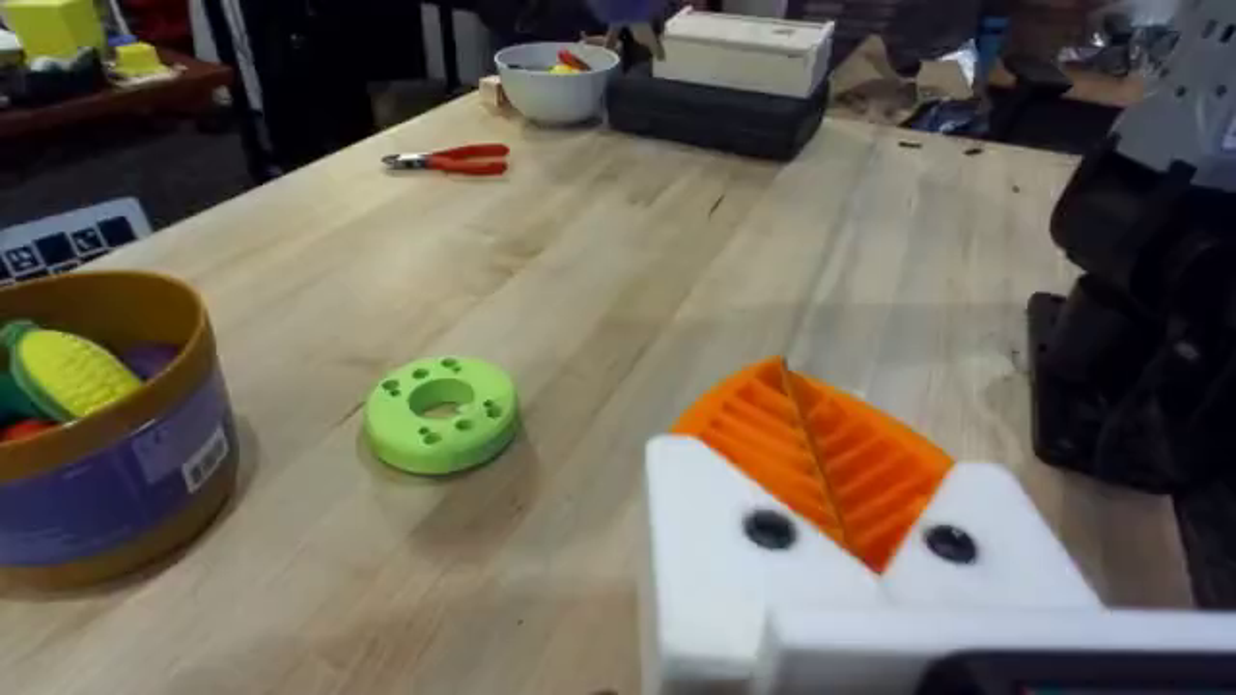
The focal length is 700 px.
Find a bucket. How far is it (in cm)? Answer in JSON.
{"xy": [97, 464], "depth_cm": 28.9}
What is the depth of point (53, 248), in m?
1.32
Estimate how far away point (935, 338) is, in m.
0.51
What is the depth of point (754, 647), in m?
0.10
